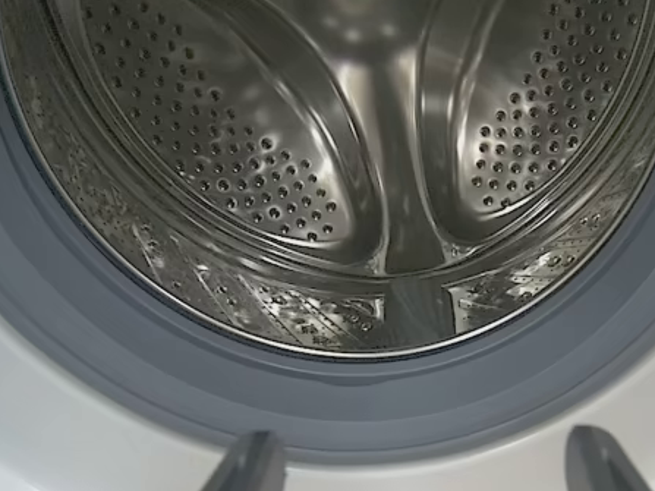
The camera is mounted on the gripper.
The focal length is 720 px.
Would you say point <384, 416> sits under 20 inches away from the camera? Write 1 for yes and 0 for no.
1

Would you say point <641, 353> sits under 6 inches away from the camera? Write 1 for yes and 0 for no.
0

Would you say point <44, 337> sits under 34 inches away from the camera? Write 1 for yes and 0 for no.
1

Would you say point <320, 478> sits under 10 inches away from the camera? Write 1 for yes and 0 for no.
0

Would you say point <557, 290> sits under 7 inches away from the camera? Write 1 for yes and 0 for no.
0

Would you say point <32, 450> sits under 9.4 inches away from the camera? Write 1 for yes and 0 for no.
0

